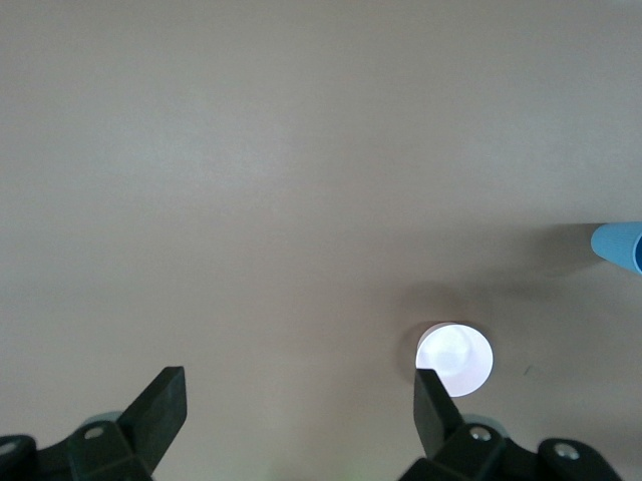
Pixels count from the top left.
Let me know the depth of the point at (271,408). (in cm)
Its depth is about 66.1 cm.
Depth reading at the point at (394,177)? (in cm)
Roughly 59.7 cm.
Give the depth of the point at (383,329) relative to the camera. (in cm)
I'd say 63.5 cm.
